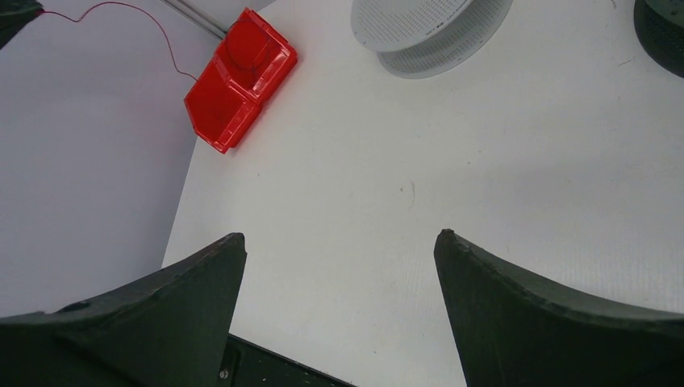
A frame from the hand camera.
<question>Of the two sideways gaps around the dark spool at (x=661, y=32), is the gap to the left border the smaller one?</question>
<answer>no</answer>
<question>Which half of the photo, right or left, would you crop off to get rid of the dark spool at (x=661, y=32)?</question>
<answer>right</answer>
